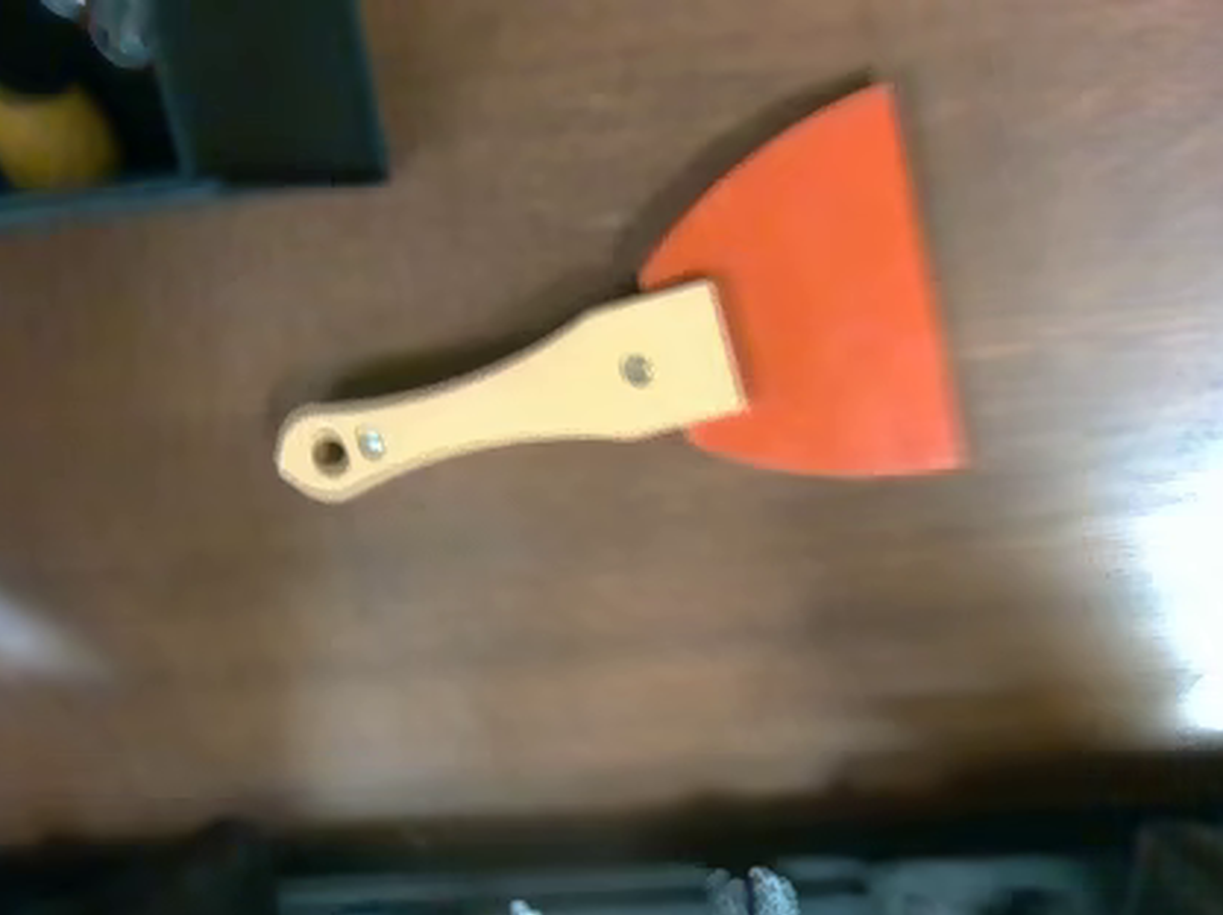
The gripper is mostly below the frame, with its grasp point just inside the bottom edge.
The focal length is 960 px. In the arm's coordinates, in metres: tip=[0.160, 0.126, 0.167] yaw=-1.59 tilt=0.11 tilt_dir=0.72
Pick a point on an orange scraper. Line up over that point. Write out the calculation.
Orange scraper: at (775, 353)
Going straight down, the gripper lands at: (751, 438)
Offset right in the image ≈ 0.006 m
Offset up in the image ≈ 0.023 m
Image right, in the arm's axes = (cos(yaw), sin(yaw)) = (cos(-1.59), sin(-1.59)) = (-0.019, -1.000)
Image up, in the arm's axes = (-sin(yaw), cos(yaw)) = (1.000, -0.019)
Move = offset right × image right + offset up × image up = 0.006 × (-0.019, -1.000) + 0.023 × (1.000, -0.019) = (0.023, -0.006) m
Target = tip + move = (0.160, 0.126) + (0.023, -0.006) = (0.183, 0.120) m
Length of the move = √(0.023² + (-0.006)²) = 0.024 m
Already lined up (within 0.02 m)? 0.024 ≥ 0.02, so no
